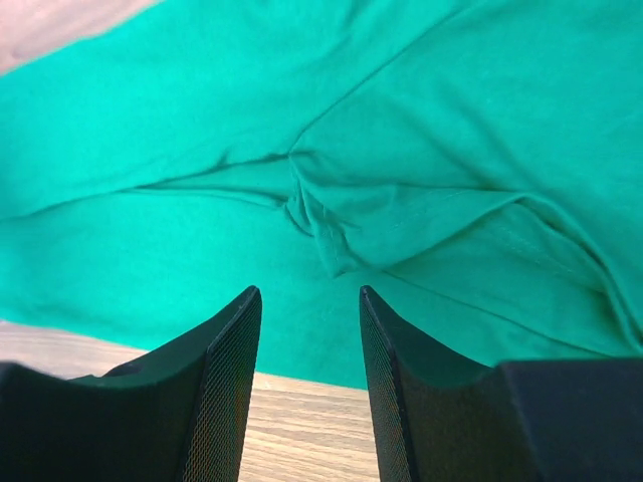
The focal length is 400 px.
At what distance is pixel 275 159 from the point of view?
21.1 cm

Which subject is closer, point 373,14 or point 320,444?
point 373,14

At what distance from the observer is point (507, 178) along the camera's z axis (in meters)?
0.16

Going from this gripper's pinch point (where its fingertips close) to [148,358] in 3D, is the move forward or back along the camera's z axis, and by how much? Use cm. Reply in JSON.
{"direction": "back", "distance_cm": 6.6}

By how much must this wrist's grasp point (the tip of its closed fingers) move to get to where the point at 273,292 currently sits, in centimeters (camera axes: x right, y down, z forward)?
(-2.3, 0.9, 8.2)

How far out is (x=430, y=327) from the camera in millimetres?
192

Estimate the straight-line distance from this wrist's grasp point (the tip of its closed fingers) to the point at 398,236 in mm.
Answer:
63

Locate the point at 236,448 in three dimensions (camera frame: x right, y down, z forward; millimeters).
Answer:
(-24, 56, 108)

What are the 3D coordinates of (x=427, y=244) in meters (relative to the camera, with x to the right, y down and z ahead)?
(0.048, 0.001, 0.184)

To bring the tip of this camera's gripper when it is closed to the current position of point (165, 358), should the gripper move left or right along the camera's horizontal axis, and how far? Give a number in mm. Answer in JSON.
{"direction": "left", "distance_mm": 27}

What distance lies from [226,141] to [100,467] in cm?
19.4

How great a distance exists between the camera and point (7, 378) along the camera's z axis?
0.04 meters

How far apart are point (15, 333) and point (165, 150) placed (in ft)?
0.95

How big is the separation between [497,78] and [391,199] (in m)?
0.07

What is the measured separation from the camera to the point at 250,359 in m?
0.13

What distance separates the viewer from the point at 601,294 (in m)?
0.16

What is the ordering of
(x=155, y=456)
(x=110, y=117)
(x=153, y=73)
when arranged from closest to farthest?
1. (x=155, y=456)
2. (x=153, y=73)
3. (x=110, y=117)

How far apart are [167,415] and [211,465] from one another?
0.03 m

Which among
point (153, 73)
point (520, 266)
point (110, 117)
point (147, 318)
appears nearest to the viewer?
point (520, 266)

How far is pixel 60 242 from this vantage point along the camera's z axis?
1.040 feet

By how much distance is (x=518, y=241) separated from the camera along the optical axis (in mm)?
167

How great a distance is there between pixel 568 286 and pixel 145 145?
0.25 m

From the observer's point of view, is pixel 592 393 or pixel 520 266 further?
pixel 520 266

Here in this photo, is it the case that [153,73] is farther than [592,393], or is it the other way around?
[153,73]

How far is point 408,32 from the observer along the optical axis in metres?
0.17

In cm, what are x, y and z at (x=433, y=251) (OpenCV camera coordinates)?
(5.1, 0.4, 18.5)

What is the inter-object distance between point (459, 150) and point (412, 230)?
0.04 m
